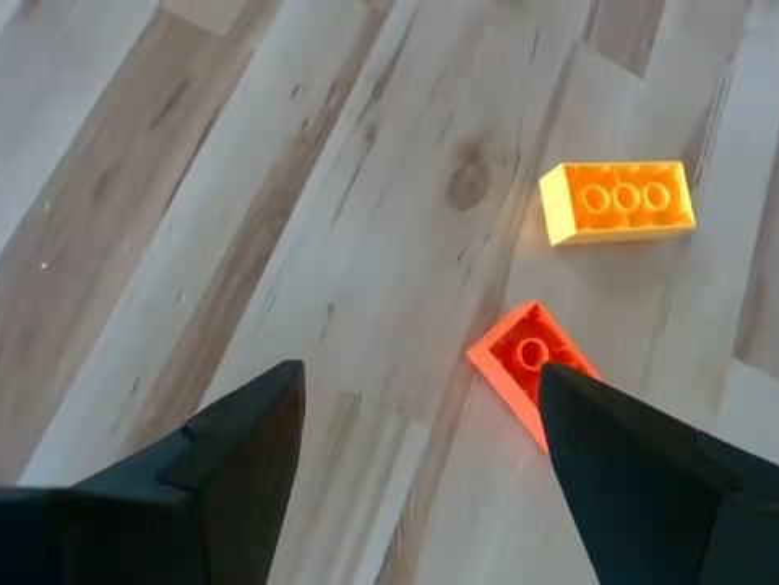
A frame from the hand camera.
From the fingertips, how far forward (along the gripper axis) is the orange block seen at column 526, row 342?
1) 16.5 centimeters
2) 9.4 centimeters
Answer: 2) 9.4 centimeters
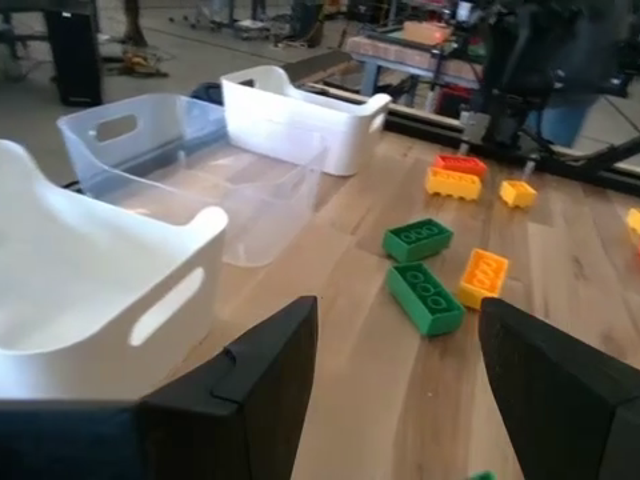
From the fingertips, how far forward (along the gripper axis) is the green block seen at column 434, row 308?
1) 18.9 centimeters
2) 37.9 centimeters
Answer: 1) 18.9 centimeters
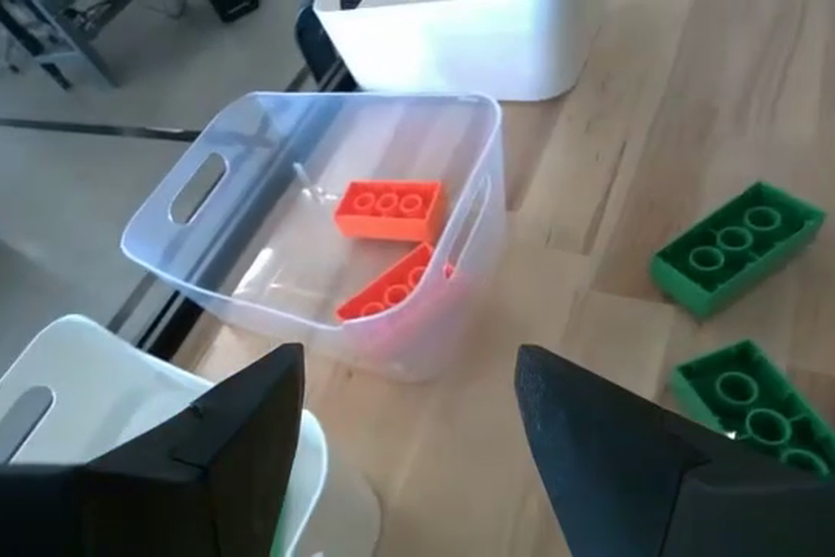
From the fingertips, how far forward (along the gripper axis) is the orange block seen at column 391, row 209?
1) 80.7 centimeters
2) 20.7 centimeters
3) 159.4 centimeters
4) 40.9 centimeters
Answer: 2) 20.7 centimeters
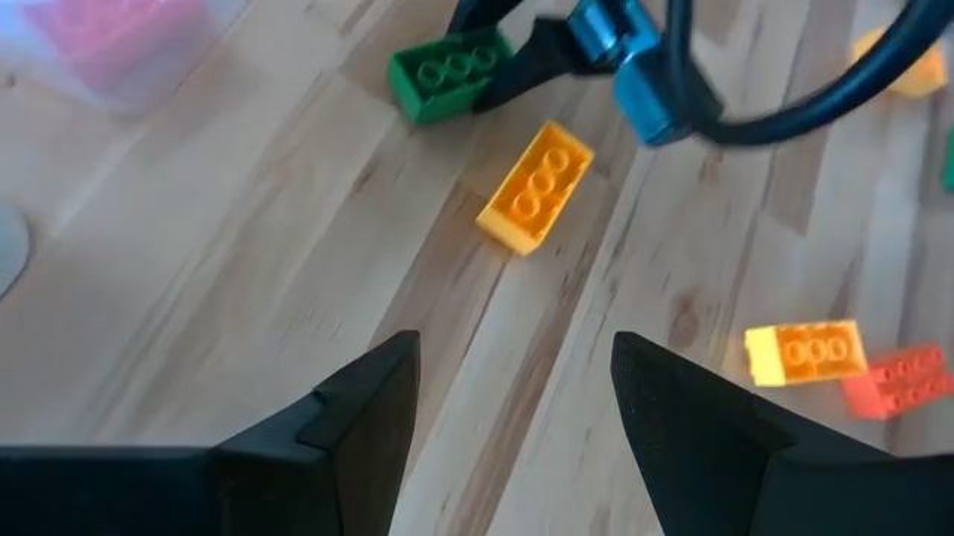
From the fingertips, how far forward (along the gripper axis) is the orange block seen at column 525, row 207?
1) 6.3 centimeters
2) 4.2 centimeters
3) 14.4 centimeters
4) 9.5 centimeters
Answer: 3) 14.4 centimeters
